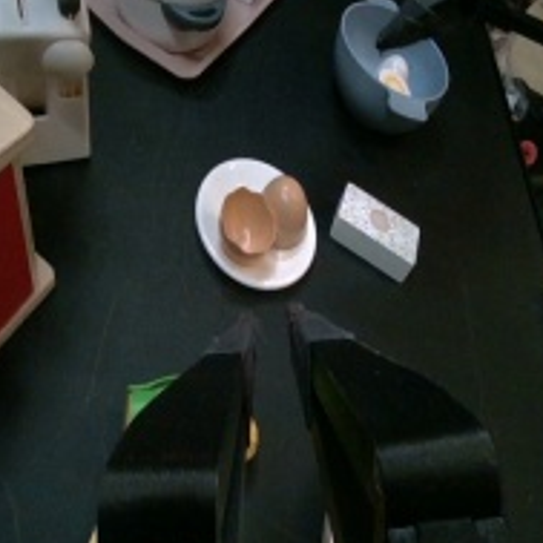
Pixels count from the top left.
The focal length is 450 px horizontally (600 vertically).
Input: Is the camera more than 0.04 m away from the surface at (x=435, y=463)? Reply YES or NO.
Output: YES.
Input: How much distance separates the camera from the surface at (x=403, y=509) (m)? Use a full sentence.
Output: The camera sees the surface at (x=403, y=509) at a depth of 0.071 m.
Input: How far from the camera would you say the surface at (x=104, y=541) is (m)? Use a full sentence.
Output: Relative to the camera, the surface at (x=104, y=541) sits at a depth of 0.069 m.
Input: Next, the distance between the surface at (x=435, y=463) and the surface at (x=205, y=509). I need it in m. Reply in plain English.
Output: Straight-line distance, the surface at (x=435, y=463) to the surface at (x=205, y=509): 0.037 m.
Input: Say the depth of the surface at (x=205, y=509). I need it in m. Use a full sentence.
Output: From the lens, the surface at (x=205, y=509) is about 0.070 m away.
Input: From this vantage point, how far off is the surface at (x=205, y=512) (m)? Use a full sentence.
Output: The surface at (x=205, y=512) appears at a camera distance of 0.069 m.
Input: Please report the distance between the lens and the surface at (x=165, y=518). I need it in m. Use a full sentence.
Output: Judging by eye, the surface at (x=165, y=518) is 0.069 m from the camera.
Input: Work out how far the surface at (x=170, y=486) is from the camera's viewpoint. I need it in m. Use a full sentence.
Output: From where the picture was taken, the surface at (x=170, y=486) is about 0.071 m away.
